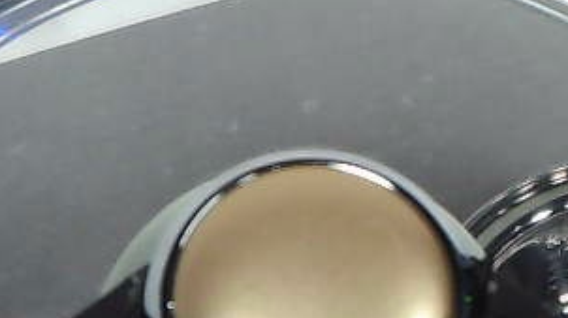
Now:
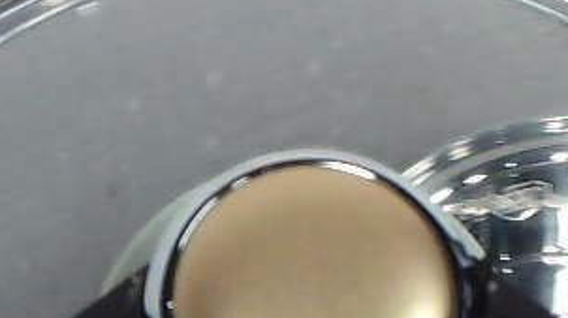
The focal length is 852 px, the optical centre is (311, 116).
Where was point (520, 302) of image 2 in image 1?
on the gripper
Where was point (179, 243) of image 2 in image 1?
moved
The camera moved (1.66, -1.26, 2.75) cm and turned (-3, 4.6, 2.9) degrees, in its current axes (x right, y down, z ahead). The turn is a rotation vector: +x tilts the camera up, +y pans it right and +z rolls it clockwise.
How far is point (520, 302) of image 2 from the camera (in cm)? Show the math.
Same point in image 1: it moves with the camera, so can't triangulate
Depth ≈ 11.4 cm
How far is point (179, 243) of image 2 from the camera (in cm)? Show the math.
Same point in image 1: it moved, so can't triangulate
Depth ≈ 11.0 cm
